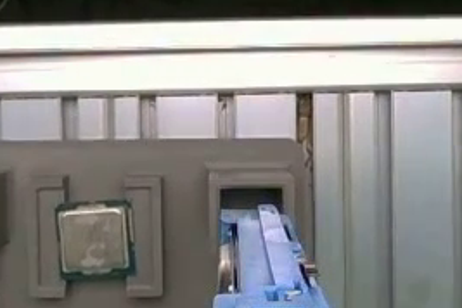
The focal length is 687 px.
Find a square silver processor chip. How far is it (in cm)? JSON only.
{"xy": [94, 239], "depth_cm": 33.0}
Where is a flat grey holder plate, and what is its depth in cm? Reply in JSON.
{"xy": [170, 166], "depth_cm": 34.3}
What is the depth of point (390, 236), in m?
0.353
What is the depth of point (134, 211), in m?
0.334
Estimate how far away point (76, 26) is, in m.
0.350
